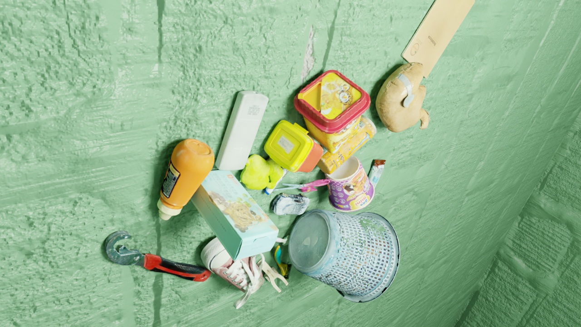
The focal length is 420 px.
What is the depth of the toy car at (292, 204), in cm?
93.2
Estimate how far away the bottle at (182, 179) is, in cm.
68.0
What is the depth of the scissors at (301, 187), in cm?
89.9
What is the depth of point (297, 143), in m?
0.753
